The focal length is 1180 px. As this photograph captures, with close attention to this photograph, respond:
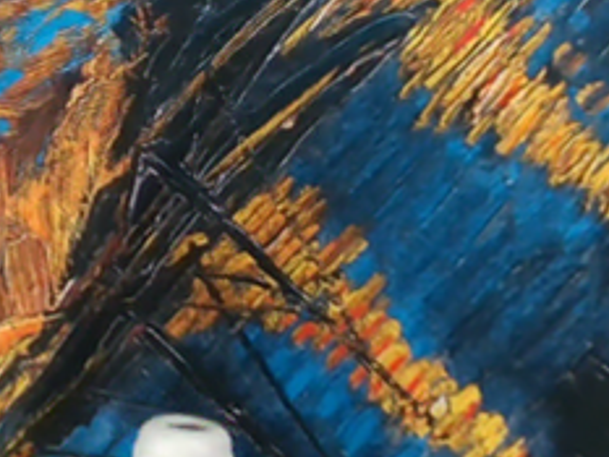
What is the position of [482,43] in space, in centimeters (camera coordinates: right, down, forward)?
(7.1, -7.6, 48.7)

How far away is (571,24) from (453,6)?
0.048 m

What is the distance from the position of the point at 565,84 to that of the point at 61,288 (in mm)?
219

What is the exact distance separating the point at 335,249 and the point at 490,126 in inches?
3.12

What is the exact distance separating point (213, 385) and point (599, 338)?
158 mm

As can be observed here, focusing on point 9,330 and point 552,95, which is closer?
point 9,330

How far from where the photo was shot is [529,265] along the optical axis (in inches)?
19.49

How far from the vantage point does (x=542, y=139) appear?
0.493 m

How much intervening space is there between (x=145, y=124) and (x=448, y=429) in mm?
175

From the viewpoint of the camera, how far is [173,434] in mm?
301

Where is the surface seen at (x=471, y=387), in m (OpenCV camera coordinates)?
(0.068, 0.063, 0.494)

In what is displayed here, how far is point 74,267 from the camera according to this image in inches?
18.26

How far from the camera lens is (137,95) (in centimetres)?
46.6

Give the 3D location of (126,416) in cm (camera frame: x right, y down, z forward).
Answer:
(-7.1, 7.4, 47.4)

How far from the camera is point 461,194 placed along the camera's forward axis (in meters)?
0.489

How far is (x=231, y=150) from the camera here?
0.474 metres

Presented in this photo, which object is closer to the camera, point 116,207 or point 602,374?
point 116,207

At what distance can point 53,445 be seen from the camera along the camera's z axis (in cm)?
46.8

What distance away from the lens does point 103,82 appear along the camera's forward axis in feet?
1.524

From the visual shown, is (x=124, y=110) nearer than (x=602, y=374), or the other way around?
(x=124, y=110)

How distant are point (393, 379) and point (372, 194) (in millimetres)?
76
